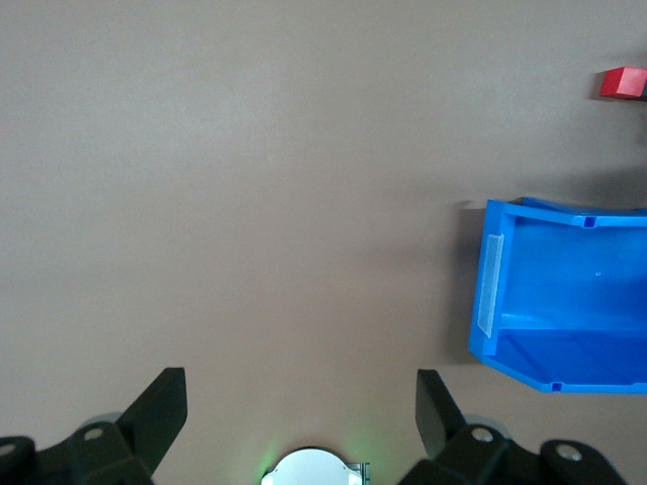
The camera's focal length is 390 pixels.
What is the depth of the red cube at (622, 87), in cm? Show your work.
Real size ≈ 4.4 cm
Opposite edges: (622, 99), (624, 67)
Apparent size = √((624 − 622)² + (99 − 67)²) = 32 px
Distance = focal length × real size / apparent size = 390 × 4.4 / 32 = 53.6 cm
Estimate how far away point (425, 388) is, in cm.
13.6
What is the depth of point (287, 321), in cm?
64.6
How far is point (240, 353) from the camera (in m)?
0.661
